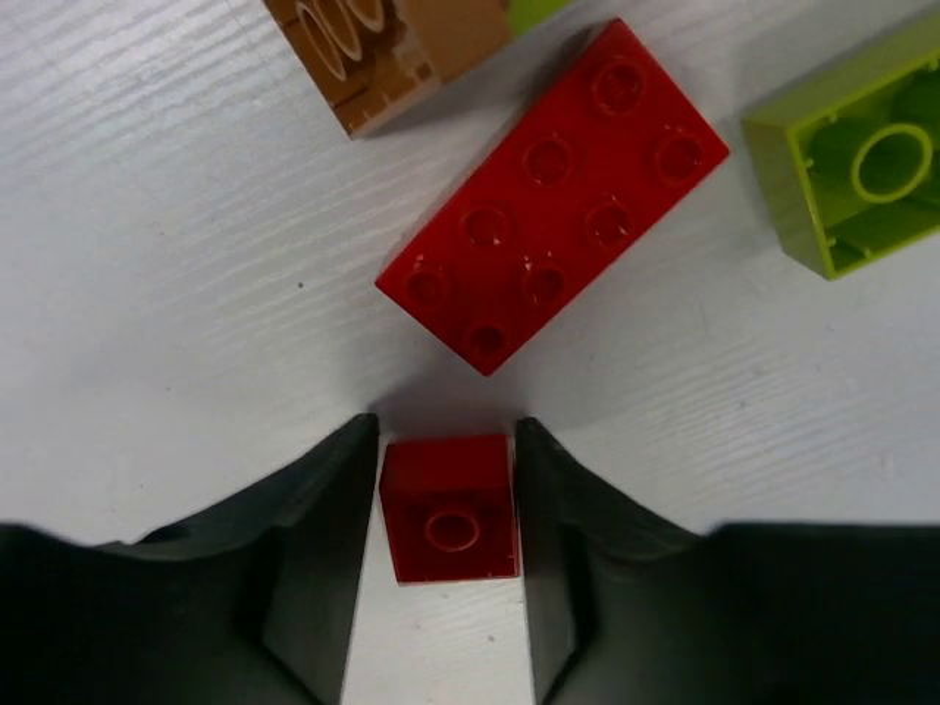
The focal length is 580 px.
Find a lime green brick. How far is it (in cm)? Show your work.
Location: (843, 146)
Edge pixels: (831, 66), (914, 239)
Size in pixels = sqrt((914 - 831)**2 + (239 - 66)**2) = 192 px
Physical size ~ 3.6 cm
Distance = focal length * physical size / size in pixels = 580 * 3.6 / 192 = 10.9 cm
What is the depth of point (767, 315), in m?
0.133
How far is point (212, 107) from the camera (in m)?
0.113
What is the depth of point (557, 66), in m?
0.109
